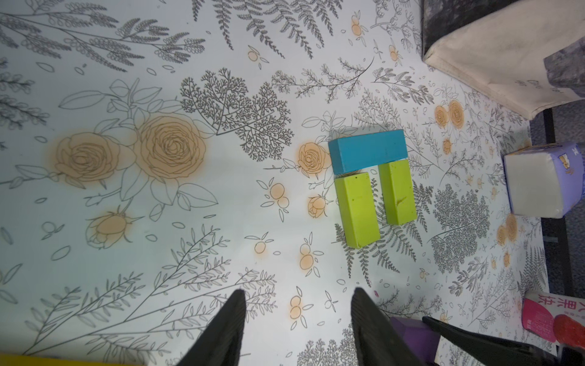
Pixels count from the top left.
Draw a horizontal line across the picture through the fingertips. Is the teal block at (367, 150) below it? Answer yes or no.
no
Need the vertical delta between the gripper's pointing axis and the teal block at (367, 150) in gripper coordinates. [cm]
up: 2.6 cm
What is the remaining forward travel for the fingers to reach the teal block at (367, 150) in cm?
~12.2 cm
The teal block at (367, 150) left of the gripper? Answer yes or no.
no
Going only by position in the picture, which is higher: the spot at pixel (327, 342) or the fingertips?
the fingertips
